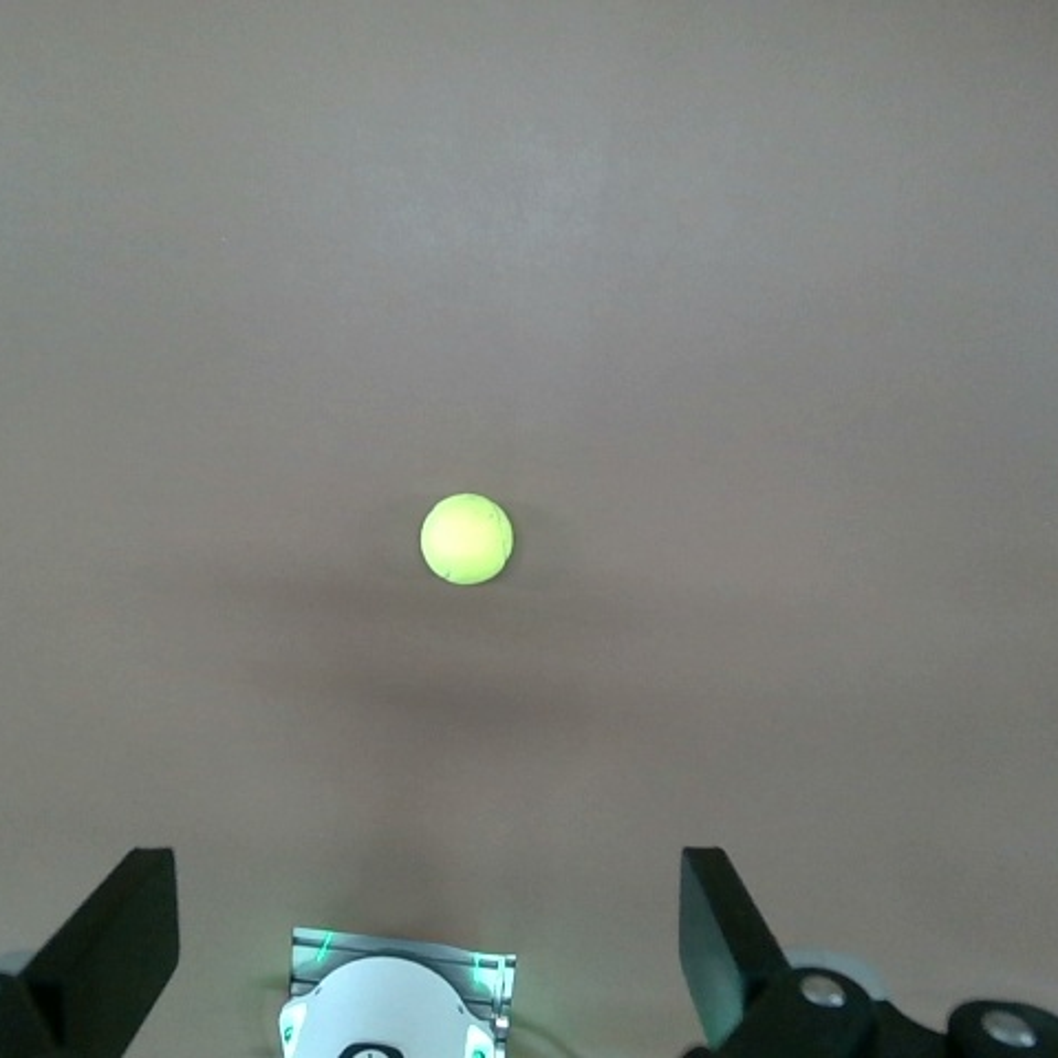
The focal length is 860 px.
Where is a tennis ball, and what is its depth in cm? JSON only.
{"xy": [466, 534], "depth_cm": 60.3}
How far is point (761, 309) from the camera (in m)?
0.60
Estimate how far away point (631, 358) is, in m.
0.61
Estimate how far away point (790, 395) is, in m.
0.62
